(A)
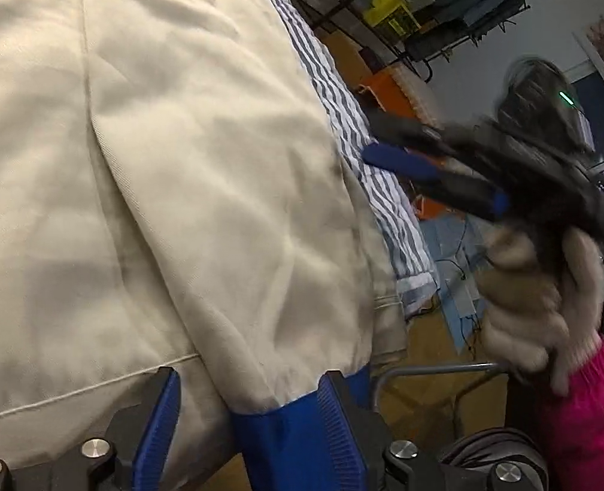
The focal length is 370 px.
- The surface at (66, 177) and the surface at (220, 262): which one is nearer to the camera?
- the surface at (66, 177)
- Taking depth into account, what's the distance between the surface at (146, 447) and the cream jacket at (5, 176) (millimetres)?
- roughly 99 mm
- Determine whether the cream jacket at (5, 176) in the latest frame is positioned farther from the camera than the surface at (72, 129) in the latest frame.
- no
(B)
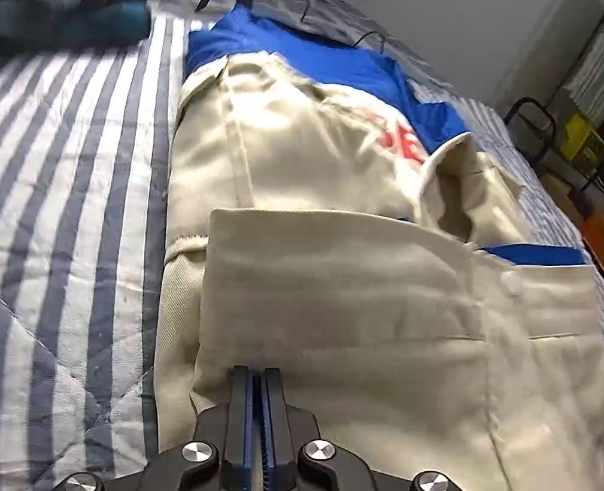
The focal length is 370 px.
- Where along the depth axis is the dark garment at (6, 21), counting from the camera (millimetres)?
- roughly 181 mm
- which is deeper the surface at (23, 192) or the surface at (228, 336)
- the surface at (23, 192)
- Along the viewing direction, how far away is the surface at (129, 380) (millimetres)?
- roughly 118 mm
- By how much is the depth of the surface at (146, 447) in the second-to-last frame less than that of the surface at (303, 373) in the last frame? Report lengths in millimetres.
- 47 mm
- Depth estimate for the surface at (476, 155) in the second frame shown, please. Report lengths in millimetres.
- roughly 250 mm
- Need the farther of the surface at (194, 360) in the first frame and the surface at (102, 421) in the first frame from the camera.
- the surface at (194, 360) in the first frame
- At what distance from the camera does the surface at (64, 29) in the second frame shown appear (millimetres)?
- roughly 231 mm
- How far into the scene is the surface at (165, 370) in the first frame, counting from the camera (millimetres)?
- roughly 108 mm
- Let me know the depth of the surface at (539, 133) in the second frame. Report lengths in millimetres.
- roughly 1776 mm
